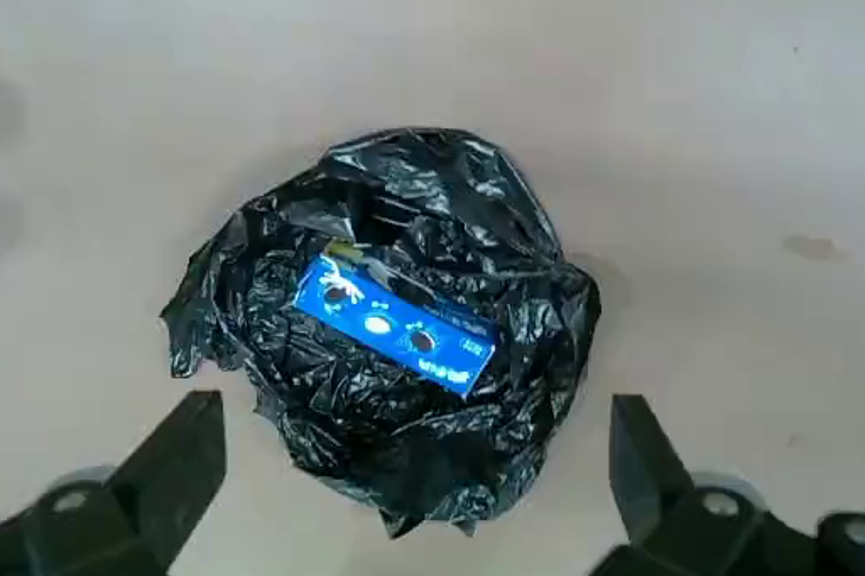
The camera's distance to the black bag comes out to 52.3 centimeters.
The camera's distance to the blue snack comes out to 57.1 centimeters.
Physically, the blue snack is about 17.6 centimeters in length.
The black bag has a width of 34.4 centimeters.
